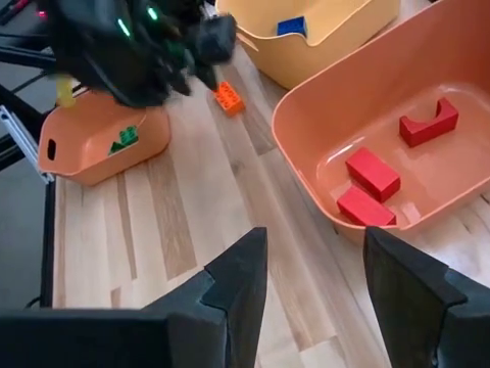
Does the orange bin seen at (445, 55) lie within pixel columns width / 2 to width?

Yes.

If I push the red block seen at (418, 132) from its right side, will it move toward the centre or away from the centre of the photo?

Toward the centre.

